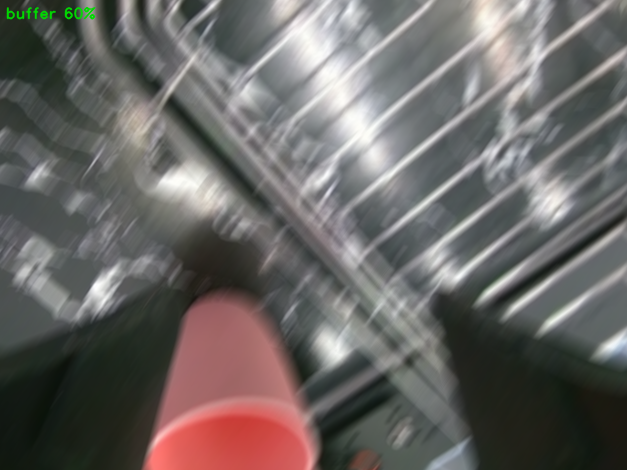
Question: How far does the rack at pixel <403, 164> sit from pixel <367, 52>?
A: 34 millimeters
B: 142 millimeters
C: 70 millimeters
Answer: C

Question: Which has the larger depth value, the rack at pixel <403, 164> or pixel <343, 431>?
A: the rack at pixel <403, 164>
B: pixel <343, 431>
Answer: B

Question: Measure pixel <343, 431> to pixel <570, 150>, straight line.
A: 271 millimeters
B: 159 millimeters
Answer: A

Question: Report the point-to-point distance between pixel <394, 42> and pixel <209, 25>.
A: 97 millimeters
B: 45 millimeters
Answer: A

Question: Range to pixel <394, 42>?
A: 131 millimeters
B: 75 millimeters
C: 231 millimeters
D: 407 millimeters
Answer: C

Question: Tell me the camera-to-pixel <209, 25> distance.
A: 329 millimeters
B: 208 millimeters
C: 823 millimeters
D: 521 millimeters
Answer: B

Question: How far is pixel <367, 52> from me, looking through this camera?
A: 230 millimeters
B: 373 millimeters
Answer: A

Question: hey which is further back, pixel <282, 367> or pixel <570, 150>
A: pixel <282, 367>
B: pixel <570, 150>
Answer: B

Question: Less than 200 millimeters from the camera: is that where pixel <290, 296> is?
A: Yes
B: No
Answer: B

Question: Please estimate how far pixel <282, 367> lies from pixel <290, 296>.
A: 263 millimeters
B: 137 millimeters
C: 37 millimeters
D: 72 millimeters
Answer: D

